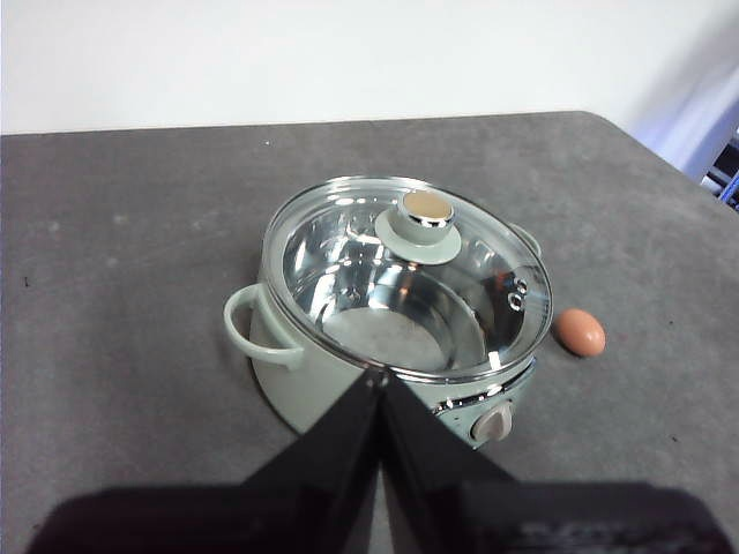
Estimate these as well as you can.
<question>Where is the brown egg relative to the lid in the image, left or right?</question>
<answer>Right</answer>
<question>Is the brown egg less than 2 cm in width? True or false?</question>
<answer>False</answer>
